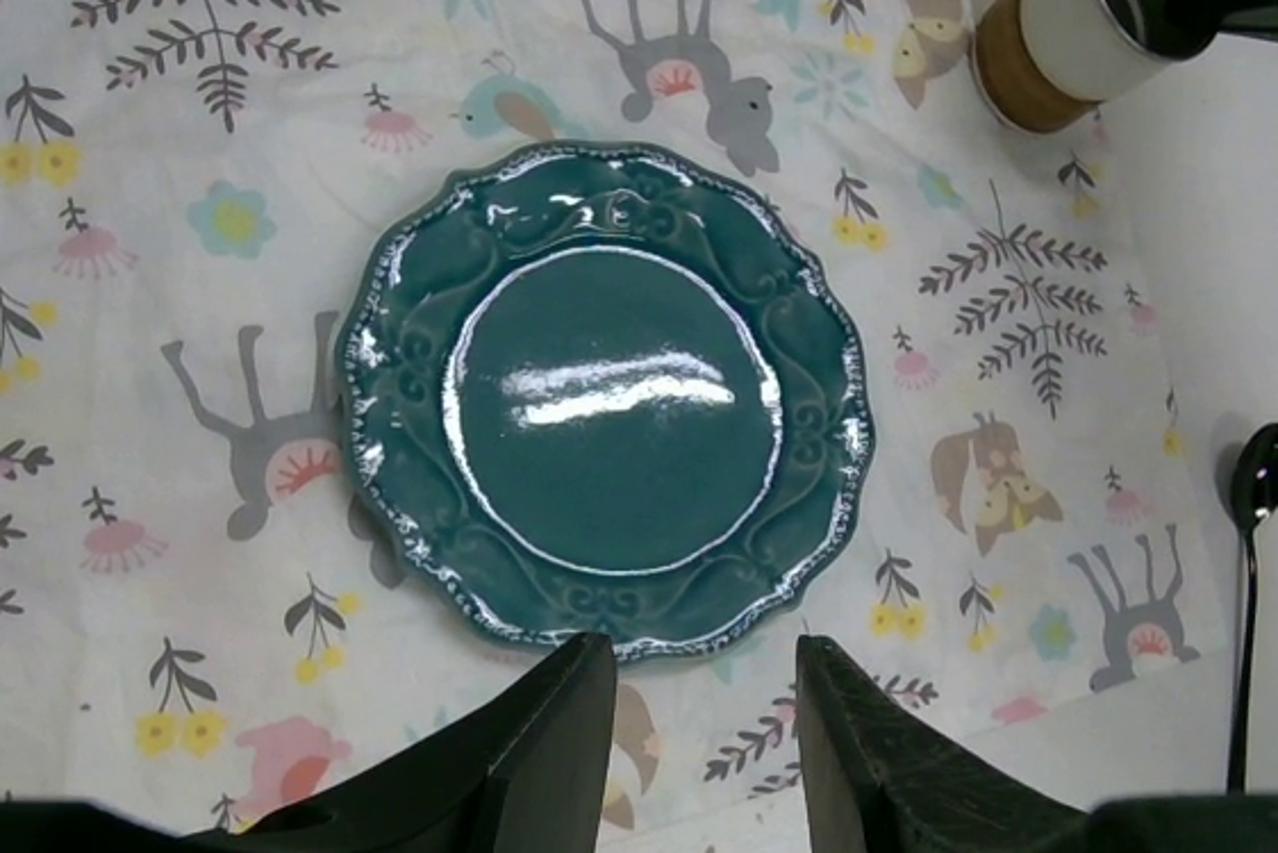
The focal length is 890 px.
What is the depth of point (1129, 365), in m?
0.442
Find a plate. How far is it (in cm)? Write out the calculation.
Position in the image: (603, 371)
Endpoints: (348, 432), (863, 370)
Size in pixels = sqrt((863 - 348)^2 + (432 - 370)^2) = 519 px
Physical size ≈ 20.2 cm
Distance = focal length * physical size / size in pixels = 890 * 20.2 / 519 = 34.6 cm
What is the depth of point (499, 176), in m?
0.329
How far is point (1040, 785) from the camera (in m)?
0.407
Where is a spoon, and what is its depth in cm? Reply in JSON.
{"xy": [1265, 467], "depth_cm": 44.5}
